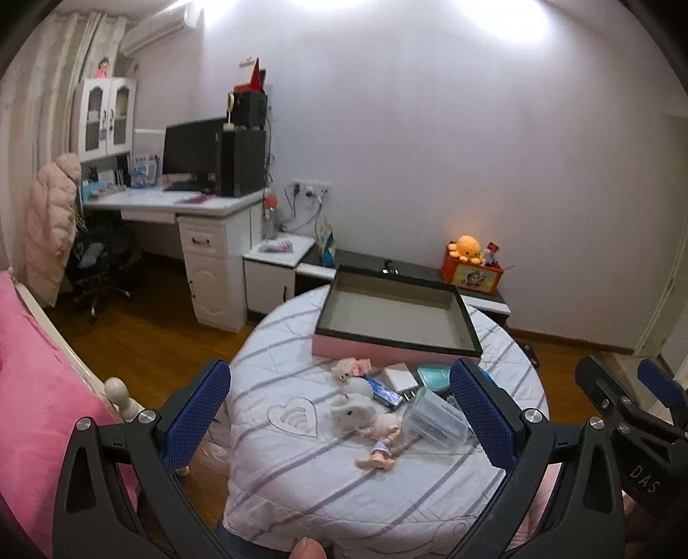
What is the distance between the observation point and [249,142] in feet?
3.950

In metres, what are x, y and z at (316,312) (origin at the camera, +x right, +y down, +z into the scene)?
(-0.043, 0.059, 0.528)

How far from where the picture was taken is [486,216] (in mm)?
1368

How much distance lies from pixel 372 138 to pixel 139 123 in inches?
76.60

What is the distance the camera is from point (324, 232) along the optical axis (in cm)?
141.6

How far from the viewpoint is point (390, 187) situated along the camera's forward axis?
1.422 metres

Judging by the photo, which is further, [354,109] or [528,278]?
[528,278]

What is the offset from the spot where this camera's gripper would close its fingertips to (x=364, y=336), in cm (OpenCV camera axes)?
(4.1, 4.6, 26.5)

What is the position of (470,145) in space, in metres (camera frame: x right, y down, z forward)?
(0.745, -0.770, 1.207)

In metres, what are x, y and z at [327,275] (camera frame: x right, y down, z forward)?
(-0.054, -0.036, 1.337)

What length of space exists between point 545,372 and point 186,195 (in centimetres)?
259.2

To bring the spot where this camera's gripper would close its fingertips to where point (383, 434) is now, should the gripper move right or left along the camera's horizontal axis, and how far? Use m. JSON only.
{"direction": "right", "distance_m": 0.055}

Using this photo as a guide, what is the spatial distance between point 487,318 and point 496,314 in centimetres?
82.5

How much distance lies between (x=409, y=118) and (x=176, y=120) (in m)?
1.632

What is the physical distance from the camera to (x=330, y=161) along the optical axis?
1.415 metres

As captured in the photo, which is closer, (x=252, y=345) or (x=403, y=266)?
(x=252, y=345)

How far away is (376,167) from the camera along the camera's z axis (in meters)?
1.383

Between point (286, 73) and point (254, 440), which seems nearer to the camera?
point (254, 440)

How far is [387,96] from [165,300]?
193.9cm

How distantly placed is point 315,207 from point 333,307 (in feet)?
3.698

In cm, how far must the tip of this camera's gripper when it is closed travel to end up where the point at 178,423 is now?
8.4

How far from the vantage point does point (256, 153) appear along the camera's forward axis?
1298mm

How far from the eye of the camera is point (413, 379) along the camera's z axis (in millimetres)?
377

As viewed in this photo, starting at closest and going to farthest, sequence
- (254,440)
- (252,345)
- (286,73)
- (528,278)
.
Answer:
(254,440), (252,345), (286,73), (528,278)

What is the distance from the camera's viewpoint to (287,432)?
29.4 centimetres

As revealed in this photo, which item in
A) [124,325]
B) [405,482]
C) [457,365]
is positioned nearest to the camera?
[457,365]

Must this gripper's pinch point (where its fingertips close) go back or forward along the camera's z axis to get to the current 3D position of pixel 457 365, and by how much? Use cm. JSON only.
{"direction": "back", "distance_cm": 2.8}
